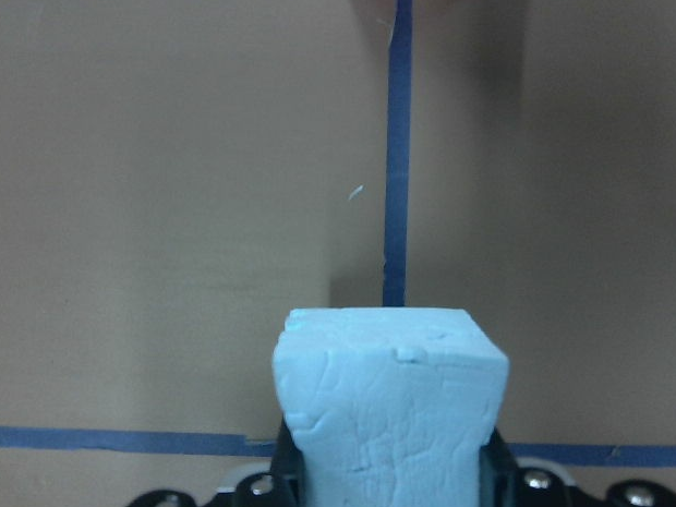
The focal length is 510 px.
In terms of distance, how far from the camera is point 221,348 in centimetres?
22.4

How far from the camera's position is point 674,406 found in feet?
0.722

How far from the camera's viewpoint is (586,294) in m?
0.219

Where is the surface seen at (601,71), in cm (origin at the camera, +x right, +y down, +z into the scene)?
(11.2, -7.8, 21.4)

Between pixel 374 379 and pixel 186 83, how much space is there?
156mm

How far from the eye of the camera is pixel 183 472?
22.8 cm

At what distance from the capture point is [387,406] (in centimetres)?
13.2

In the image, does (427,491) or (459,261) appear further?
(459,261)

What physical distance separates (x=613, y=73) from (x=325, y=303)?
6.22 inches

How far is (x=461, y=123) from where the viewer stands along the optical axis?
0.217m

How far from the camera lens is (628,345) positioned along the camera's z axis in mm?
219

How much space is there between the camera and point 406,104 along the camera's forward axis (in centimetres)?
21.7

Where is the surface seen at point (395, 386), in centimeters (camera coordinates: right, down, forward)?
(1.5, 3.5, 13.2)

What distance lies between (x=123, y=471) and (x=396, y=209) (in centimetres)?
16.9

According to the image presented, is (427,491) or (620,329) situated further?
(620,329)

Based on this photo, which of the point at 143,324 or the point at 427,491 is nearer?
the point at 427,491

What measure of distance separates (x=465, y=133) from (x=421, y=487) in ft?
0.501

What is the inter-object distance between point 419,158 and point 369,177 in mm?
23

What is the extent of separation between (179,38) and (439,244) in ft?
0.469

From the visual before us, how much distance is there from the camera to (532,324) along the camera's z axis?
220 millimetres

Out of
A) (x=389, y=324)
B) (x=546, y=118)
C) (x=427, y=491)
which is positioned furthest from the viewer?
(x=546, y=118)

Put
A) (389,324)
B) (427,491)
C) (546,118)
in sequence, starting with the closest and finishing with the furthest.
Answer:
(427,491) → (389,324) → (546,118)

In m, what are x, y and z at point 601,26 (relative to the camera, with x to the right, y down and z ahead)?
(0.112, -0.096, 0.213)
